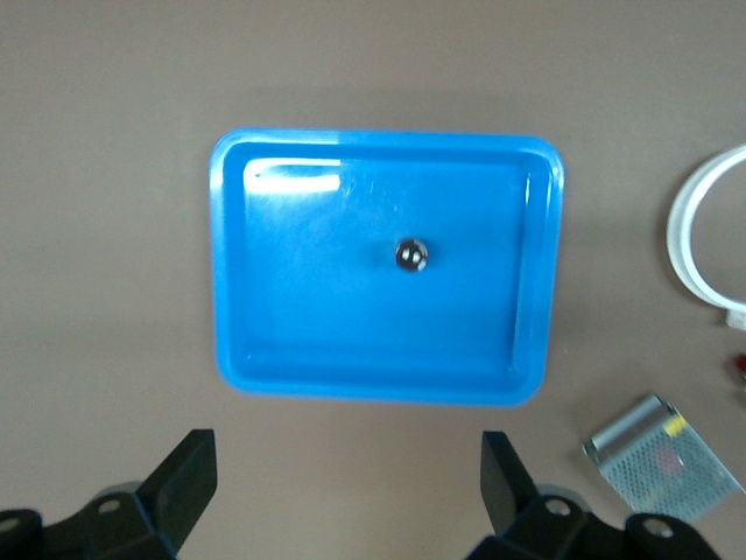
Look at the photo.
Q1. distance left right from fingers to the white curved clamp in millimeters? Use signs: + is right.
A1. 306

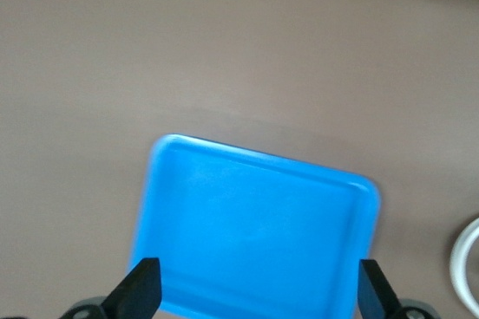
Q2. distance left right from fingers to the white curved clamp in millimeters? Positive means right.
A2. 251

